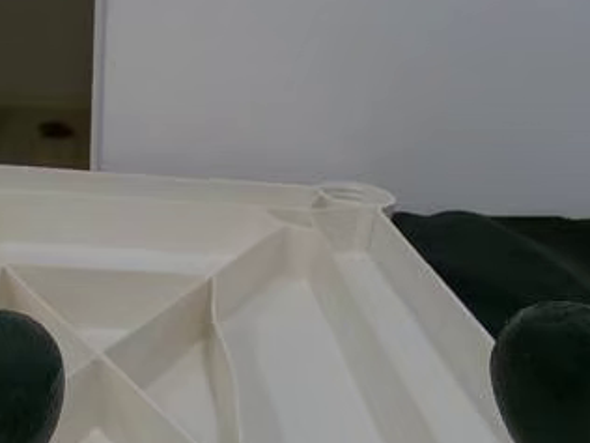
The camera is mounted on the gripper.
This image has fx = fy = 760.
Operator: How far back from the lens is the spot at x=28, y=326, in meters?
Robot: 0.093
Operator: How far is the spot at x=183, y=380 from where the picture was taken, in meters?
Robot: 0.312
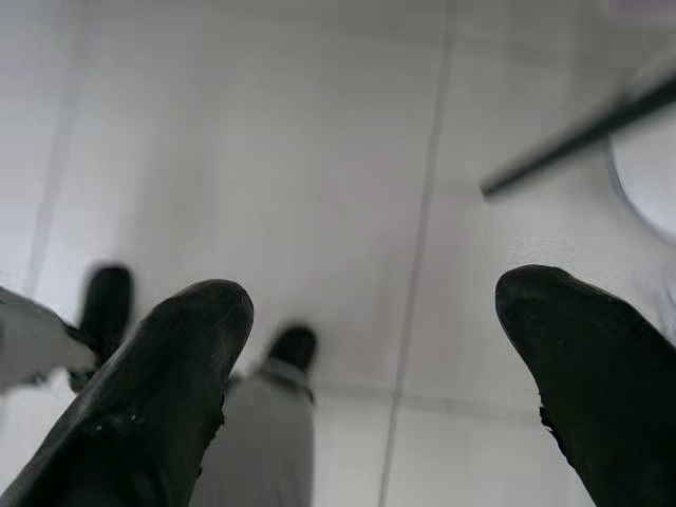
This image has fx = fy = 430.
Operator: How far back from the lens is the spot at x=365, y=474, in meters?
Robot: 0.608
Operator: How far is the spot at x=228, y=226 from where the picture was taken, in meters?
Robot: 0.630
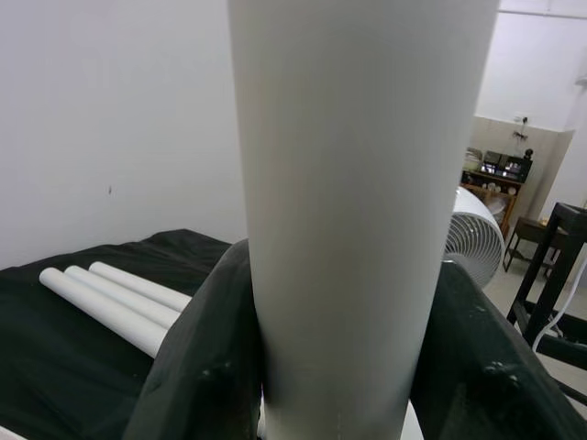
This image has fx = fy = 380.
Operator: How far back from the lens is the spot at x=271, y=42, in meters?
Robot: 0.050
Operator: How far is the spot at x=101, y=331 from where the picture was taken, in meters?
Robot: 0.444
